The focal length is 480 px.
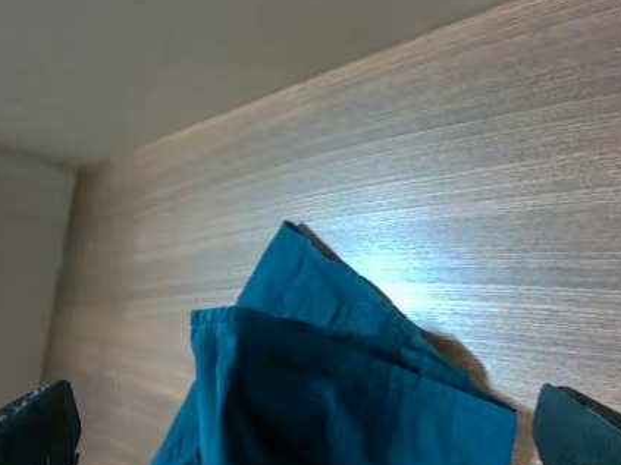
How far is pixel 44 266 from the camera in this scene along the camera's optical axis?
3.097ft

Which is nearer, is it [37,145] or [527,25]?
[527,25]

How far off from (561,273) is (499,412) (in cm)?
10.3

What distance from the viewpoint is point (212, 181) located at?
631 mm

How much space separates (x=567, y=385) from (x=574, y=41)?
0.788 feet

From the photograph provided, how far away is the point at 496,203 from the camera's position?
357mm

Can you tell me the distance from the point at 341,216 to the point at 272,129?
164mm

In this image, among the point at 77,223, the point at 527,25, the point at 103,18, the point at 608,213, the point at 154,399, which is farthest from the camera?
the point at 77,223

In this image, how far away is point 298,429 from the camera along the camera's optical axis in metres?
0.394

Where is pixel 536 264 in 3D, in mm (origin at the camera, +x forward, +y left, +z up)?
(329, -158, -23)

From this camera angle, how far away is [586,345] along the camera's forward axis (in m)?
0.298

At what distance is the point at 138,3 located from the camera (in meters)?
0.407

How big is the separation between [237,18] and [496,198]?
0.273 m

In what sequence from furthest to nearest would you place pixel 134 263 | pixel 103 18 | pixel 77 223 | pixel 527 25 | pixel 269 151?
pixel 77 223 → pixel 134 263 → pixel 269 151 → pixel 103 18 → pixel 527 25

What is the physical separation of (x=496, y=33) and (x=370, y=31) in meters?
0.110

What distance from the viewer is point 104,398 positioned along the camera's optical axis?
724 millimetres

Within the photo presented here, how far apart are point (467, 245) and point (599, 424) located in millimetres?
302

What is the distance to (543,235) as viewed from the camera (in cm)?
32.9

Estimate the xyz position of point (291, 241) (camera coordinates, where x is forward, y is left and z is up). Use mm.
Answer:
(489, 19, -9)

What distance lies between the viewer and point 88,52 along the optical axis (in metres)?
0.499

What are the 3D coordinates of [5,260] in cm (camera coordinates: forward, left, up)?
(89.3, 57.1, -5.2)
